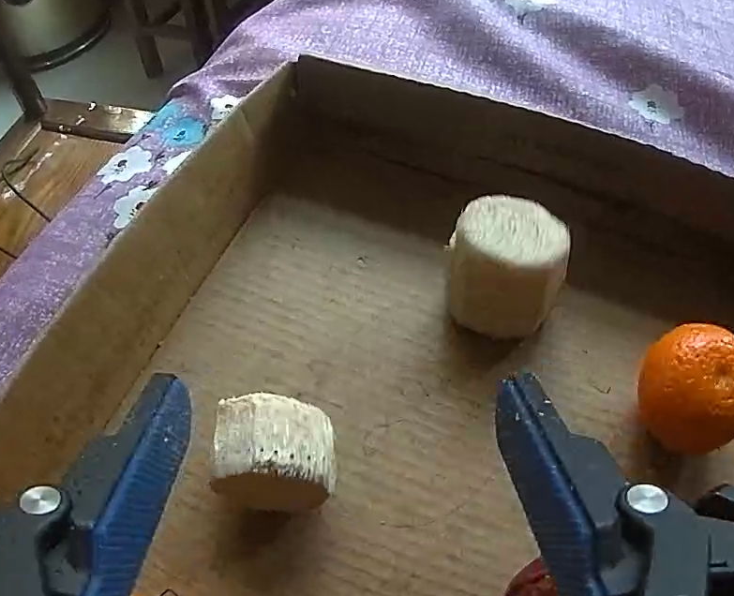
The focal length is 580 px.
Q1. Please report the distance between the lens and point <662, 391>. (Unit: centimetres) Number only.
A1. 14

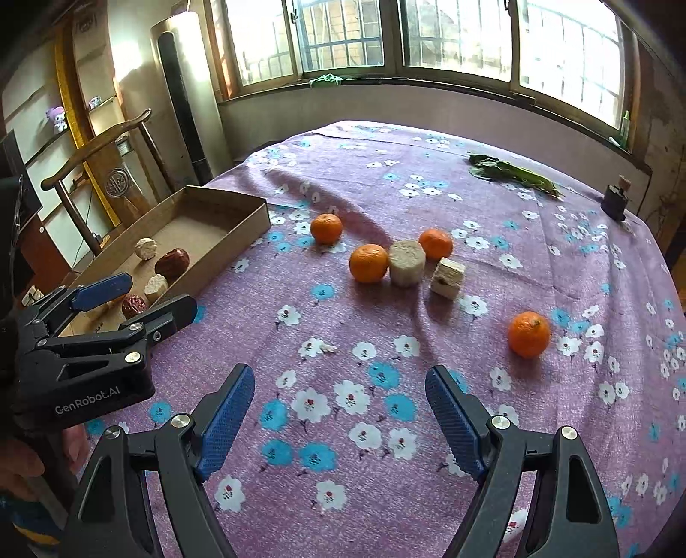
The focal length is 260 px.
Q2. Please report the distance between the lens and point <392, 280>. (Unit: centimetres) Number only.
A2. 23

